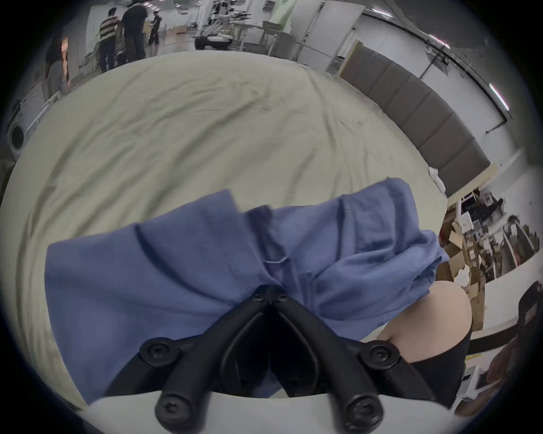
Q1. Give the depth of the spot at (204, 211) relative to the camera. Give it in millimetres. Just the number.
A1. 127

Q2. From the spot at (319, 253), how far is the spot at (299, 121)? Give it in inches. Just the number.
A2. 8.8

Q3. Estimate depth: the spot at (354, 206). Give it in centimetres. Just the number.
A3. 16.2

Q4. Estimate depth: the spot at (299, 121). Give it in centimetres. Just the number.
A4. 24.4

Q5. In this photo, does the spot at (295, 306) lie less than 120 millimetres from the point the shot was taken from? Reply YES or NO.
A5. YES

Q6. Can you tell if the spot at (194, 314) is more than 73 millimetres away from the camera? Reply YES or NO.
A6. YES

